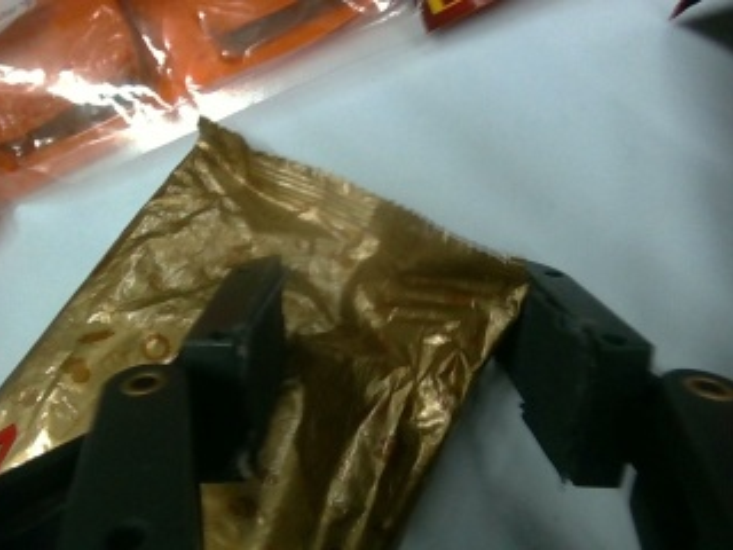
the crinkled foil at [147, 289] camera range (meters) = 0.105
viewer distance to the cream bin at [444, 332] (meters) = Not in view
